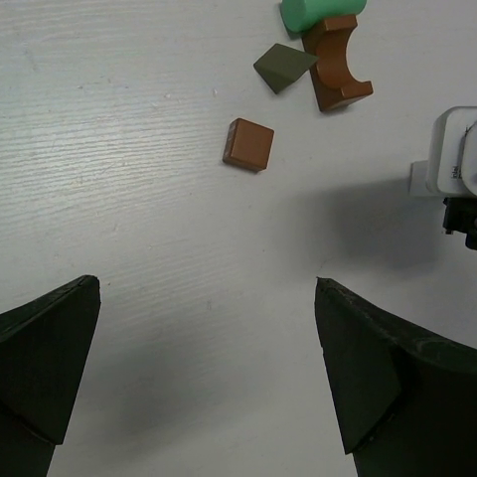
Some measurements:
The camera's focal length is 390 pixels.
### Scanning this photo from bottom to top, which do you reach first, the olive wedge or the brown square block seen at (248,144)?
the brown square block

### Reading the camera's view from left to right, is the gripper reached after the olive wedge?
no

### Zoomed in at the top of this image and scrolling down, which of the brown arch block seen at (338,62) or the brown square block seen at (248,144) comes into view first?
the brown arch block

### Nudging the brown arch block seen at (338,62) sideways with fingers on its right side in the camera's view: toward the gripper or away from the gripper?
toward the gripper

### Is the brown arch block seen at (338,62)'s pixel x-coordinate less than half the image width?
no

